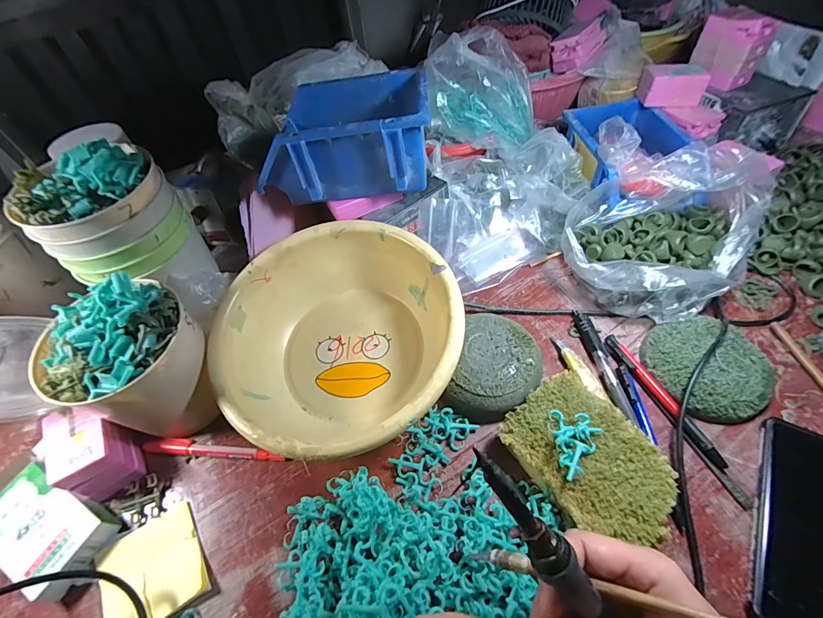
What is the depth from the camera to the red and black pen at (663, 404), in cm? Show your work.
Edges: (607, 337), (724, 470)
Real size across the view ≈ 16.5 cm
Size in the image = √((724 - 607)² + (470 - 337)²) = 177 px
Focal length ≈ 390 px
Depth = focal length · real size / size in the image = 390 · 16.5 / 177 = 36.4 cm
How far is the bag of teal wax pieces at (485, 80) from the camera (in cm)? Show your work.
Edges: (485, 25), (485, 149)
Real size across the view ≈ 16.1 cm
Size in the image = 149 - 25 = 124 px
Depth = focal length · real size / size in the image = 390 · 16.1 / 124 = 50.6 cm
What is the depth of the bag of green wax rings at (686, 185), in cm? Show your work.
Edges: (561, 235), (759, 234)
Real size across the view ≈ 21.4 cm
Size in the image = √((759 - 561)² + (235 - 234)²) = 198 px
Depth = focal length · real size / size in the image = 390 · 21.4 / 198 = 42.2 cm
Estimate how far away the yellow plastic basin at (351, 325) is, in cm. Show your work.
Edges: (207, 344), (463, 342)
Real size across the view ≈ 24.8 cm
Size in the image = √((463 - 207)² + (344 - 342)²) = 256 px
Depth = focal length · real size / size in the image = 390 · 24.8 / 256 = 37.8 cm
